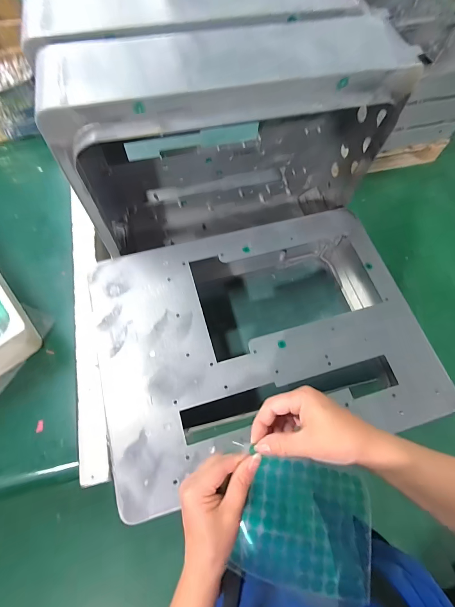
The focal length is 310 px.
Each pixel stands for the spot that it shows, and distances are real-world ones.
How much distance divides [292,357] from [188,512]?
0.225m

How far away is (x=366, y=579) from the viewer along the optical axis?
0.306 metres

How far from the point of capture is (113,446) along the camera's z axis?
38.2 cm

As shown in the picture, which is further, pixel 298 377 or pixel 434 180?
pixel 434 180

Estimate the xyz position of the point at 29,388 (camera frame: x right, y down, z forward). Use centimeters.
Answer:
(-34.1, 14.5, 53.2)

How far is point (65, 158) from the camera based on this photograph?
365 millimetres

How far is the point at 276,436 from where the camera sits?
30.4 centimetres

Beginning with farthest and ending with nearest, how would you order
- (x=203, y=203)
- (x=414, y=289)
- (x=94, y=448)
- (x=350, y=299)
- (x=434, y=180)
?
(x=434, y=180) > (x=414, y=289) > (x=203, y=203) > (x=350, y=299) > (x=94, y=448)

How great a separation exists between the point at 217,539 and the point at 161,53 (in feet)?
1.633

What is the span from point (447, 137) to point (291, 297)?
1663 mm

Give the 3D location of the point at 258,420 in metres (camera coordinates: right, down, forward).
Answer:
(0.031, 0.117, 0.318)

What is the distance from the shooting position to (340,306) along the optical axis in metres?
0.595

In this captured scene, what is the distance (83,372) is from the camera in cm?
54.0

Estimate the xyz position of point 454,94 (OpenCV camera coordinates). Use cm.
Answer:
(107.1, -99.3, 144.3)

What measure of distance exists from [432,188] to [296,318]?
160.5 centimetres

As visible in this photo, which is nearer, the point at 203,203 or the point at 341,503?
the point at 341,503

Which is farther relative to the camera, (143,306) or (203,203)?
(203,203)

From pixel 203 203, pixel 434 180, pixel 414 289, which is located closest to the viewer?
pixel 203 203

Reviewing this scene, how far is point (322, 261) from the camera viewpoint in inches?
24.76

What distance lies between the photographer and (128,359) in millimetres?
421

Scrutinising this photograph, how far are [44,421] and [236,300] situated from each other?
387 mm

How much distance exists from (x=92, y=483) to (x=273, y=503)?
31.1cm

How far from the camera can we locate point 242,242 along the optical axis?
50.4 cm
